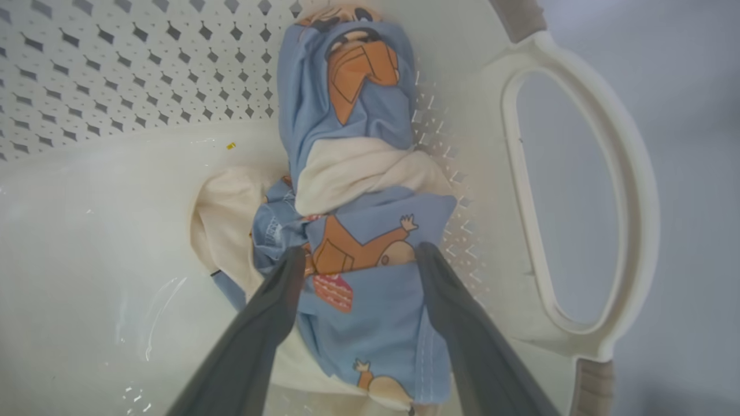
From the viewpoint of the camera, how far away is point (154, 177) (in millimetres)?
188

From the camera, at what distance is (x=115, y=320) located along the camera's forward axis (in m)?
0.17

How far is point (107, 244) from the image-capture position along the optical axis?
0.577ft

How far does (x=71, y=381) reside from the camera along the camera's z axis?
0.523 feet

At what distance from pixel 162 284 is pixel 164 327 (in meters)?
0.03

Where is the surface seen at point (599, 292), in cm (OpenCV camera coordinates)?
(25.8, 10.3, 30.7)

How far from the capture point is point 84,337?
0.543 ft

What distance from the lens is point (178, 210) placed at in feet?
0.63

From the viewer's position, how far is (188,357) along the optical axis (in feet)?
0.60

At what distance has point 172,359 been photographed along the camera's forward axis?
0.591 feet

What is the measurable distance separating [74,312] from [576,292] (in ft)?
1.44

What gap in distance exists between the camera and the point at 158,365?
177 mm

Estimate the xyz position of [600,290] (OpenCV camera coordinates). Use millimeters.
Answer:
(261, 101, 309)

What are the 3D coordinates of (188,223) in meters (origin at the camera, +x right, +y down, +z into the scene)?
(-0.126, 0.016, 0.193)
